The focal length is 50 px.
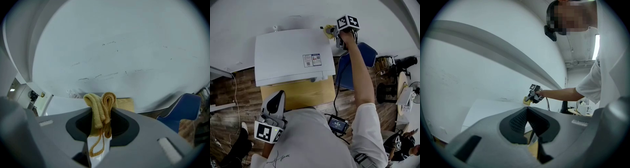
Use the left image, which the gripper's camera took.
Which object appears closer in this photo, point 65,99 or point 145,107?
point 65,99

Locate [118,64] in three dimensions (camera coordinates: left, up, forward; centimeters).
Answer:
(-5.3, 7.8, 19.5)

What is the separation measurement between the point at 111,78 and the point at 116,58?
0.104 m

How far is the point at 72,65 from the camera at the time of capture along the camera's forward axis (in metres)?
0.228

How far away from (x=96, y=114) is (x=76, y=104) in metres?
0.133

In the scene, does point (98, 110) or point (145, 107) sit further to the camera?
point (145, 107)

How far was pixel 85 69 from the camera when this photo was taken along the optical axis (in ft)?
0.788

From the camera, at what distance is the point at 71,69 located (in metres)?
0.253

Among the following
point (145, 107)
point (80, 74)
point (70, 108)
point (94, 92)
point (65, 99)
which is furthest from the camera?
point (145, 107)

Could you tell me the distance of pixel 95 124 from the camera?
74 mm

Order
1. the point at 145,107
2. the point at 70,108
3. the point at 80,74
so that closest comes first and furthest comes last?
the point at 70,108 → the point at 80,74 → the point at 145,107

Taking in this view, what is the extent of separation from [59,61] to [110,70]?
0.920 feet

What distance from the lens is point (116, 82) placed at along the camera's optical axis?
0.896 feet

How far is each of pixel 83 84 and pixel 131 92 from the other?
0.317 meters

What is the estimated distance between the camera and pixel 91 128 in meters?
0.080

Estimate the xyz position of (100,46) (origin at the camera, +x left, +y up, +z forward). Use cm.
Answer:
(1.4, 12.8, 15.5)

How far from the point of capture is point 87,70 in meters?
0.243

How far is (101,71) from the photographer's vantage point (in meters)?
0.236

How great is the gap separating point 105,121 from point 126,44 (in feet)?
0.702

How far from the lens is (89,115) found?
7.7cm

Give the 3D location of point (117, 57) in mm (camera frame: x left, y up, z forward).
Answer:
(-47, 96, 177)

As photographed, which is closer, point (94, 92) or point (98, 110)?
point (98, 110)

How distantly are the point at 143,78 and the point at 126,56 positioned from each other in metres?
0.143
